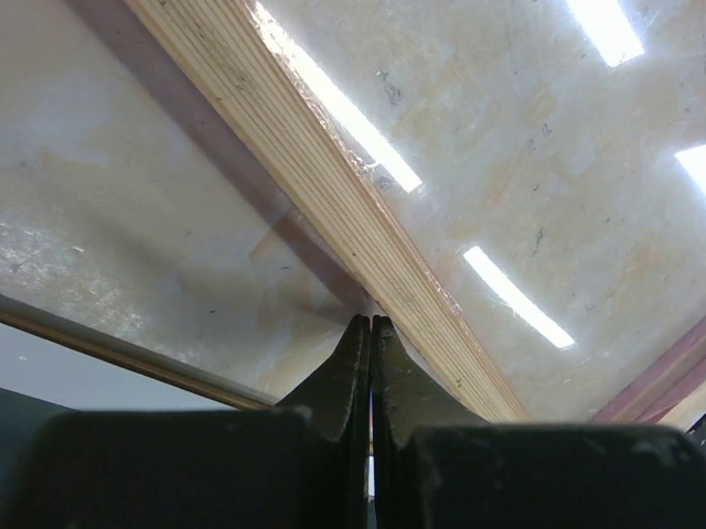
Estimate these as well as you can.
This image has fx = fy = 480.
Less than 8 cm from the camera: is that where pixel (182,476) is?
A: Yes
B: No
A
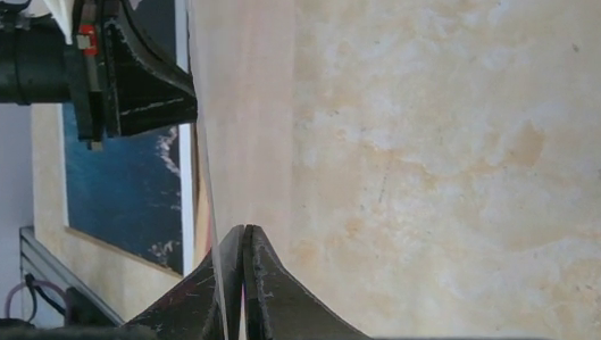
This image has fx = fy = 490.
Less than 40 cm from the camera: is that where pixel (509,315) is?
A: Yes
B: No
A
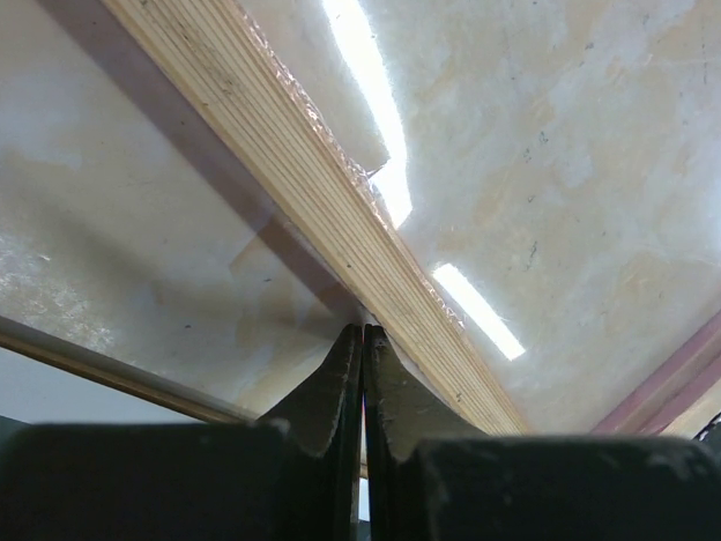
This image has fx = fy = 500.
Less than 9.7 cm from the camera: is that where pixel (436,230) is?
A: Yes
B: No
B
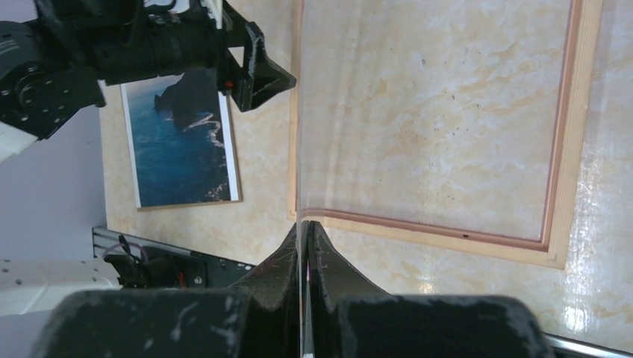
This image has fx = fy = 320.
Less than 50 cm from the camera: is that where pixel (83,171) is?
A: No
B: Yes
A
